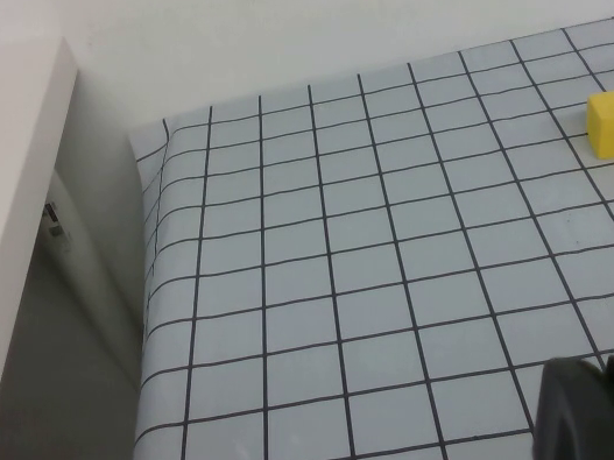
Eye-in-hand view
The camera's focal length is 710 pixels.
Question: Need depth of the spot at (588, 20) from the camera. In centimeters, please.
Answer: It's 69.3 centimeters away.

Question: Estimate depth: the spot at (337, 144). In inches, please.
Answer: 24.4 inches, roughly.

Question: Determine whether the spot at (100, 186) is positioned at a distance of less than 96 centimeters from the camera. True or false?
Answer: true

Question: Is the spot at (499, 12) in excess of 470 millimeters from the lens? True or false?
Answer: true

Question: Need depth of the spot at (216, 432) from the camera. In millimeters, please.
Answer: Looks like 423 millimeters.

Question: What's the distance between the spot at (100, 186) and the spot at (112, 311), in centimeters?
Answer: The distance is about 13.4 centimeters.

